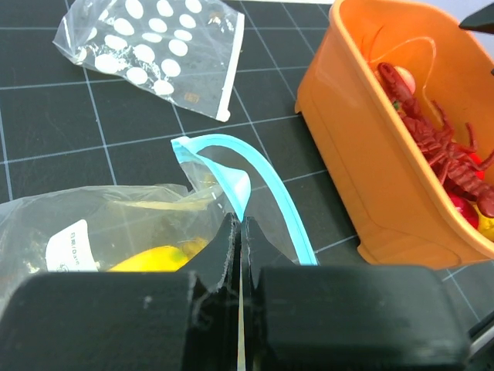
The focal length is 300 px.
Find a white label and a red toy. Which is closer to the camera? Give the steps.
White label: at (69, 254), depth ≈ 30.2 cm
Red toy: at (448, 158), depth ≈ 42.6 cm
Comparison: 30.2 < 42.6
Closer to the camera: white label
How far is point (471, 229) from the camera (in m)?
0.270
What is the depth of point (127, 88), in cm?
43.0
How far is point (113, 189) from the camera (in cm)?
35.2
